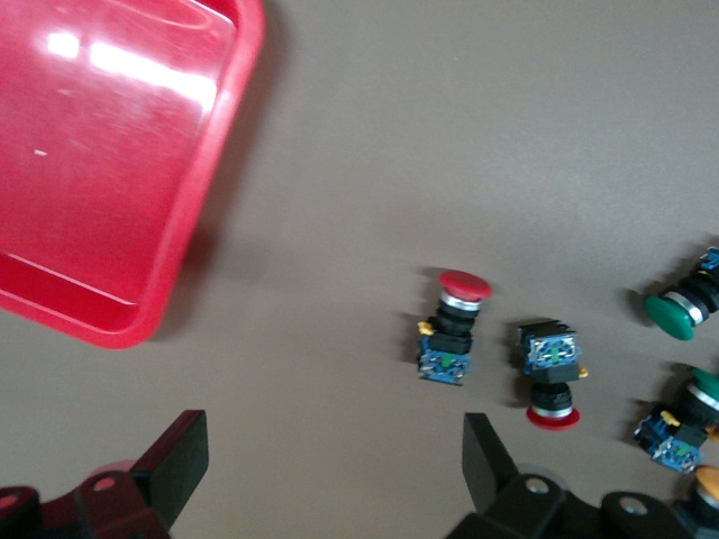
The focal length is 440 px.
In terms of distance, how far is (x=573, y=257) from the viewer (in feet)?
1.058

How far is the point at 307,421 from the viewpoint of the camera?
35.8cm

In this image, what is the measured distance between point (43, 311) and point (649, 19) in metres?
0.450

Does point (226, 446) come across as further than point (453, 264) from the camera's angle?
Yes

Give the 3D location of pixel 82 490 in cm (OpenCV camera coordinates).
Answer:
(-6.7, 5.2, 10.3)

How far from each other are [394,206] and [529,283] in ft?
0.388

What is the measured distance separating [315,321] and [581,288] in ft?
0.670

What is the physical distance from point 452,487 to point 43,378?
0.350 meters

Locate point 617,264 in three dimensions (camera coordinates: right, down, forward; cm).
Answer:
(19.0, -0.7, 32.4)

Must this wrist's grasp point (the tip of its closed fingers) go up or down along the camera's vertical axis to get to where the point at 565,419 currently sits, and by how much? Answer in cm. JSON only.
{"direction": "down", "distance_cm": 4.7}

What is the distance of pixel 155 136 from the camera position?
295 millimetres

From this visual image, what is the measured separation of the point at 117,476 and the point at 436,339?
0.756ft

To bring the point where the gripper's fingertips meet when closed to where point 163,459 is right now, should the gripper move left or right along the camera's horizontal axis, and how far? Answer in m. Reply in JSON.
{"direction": "left", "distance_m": 0.044}

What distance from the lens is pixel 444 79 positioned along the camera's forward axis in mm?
290

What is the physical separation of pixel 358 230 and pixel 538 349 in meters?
0.155

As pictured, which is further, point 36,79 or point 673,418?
point 673,418

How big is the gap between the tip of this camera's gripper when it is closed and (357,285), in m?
0.172

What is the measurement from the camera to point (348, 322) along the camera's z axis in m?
0.336

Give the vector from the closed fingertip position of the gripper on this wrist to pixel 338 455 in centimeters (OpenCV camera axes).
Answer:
(-1.0, 9.1, 20.2)

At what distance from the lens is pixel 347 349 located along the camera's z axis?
34.1cm

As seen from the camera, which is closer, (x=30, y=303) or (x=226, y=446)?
(x=30, y=303)

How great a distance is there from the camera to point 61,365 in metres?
0.343

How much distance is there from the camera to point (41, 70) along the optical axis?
11.22 inches

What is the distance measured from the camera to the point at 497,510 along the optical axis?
0.093 meters

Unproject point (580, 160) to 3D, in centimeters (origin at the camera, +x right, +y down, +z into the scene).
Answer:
(15.2, -8.0, 30.4)
